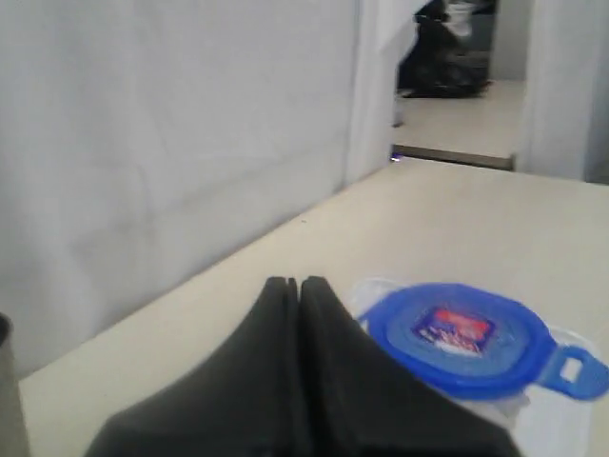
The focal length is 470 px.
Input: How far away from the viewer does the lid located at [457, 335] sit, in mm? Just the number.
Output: 233
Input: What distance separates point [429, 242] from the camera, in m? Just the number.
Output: 0.700
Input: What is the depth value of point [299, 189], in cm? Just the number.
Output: 82.3
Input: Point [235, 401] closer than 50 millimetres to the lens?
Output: Nope
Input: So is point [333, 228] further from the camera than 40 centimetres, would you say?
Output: Yep
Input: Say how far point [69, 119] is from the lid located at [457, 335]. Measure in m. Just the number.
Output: 0.416
